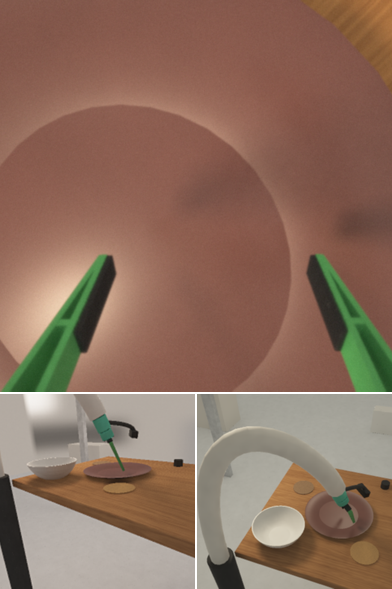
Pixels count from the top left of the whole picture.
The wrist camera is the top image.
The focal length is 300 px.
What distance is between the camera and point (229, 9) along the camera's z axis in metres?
0.110

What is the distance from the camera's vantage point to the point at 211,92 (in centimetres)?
12.1

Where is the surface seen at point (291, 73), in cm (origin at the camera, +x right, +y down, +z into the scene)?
(3.6, -4.6, 11.0)

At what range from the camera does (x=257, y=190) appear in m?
0.127

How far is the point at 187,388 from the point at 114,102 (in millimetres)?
136

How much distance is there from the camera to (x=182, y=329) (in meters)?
0.141

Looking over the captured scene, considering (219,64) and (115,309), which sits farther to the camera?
(115,309)

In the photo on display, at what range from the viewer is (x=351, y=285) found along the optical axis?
0.119 m

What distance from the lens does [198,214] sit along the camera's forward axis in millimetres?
132

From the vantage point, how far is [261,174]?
125mm

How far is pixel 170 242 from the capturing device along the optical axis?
136 mm

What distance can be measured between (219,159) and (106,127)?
2.02 inches

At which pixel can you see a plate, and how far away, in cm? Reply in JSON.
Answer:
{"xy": [184, 193], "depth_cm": 13.2}

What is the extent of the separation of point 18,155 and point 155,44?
8.0 centimetres

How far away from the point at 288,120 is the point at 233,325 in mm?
93

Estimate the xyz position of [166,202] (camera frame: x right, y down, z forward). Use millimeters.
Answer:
(-13, 3, 134)
